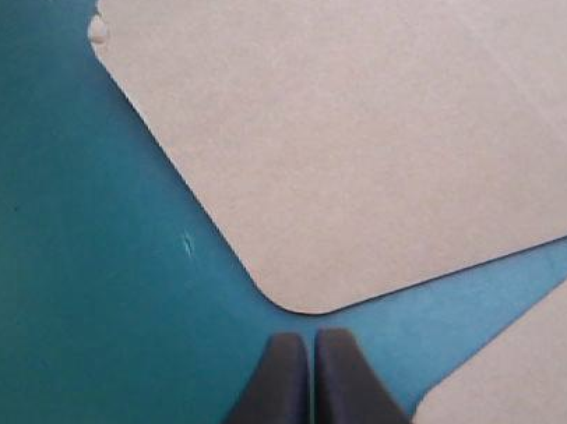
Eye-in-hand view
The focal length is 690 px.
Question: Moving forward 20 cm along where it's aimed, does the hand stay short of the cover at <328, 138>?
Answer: No

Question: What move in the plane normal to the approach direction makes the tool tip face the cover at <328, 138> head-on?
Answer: 0.8 cm right / 1.4 cm up

